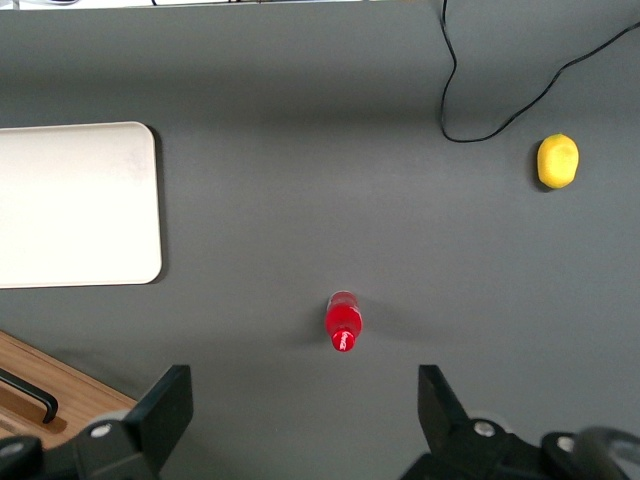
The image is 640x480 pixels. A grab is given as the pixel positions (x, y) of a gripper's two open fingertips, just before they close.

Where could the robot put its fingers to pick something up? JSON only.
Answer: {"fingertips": [[321, 329], [366, 327]]}

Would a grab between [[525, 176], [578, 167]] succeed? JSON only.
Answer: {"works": true}

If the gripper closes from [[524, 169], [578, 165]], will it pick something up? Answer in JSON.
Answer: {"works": true}

